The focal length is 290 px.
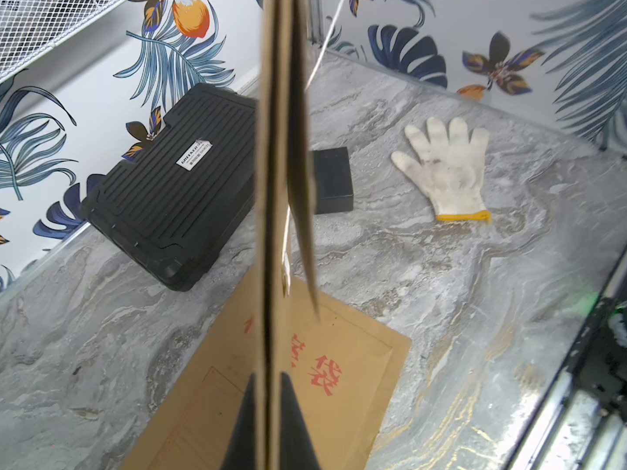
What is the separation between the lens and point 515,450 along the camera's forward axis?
1.196 feet

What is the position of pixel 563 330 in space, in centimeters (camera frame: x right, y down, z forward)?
(30.4, 11.0, 41.7)

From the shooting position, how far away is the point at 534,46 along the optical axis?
0.54 metres

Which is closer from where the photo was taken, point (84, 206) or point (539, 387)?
point (539, 387)

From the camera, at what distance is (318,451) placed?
0.37 m

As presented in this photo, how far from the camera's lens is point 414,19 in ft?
2.09

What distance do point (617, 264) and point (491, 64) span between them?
0.38 m

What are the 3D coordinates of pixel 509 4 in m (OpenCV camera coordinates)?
(0.317, -0.357, 0.522)

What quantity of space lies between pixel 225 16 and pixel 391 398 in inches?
28.37

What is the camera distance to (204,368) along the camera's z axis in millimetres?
413

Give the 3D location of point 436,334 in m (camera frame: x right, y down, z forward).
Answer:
(0.158, 0.123, 0.423)

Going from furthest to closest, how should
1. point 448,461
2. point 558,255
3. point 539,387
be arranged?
point 558,255, point 539,387, point 448,461

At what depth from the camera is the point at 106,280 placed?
488 mm

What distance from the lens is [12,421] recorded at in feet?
1.28

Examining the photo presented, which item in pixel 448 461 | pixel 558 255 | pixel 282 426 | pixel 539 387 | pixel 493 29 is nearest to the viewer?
pixel 282 426

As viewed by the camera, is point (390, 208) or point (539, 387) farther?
point (390, 208)

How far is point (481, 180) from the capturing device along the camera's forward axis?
521 mm

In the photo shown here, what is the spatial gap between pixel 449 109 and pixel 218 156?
45.5cm

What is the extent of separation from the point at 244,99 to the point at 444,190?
1.315 ft

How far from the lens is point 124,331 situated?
44.4 cm

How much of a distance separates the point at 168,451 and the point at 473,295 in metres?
0.45

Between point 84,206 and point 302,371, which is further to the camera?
point 84,206

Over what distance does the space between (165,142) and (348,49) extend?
1.796 ft
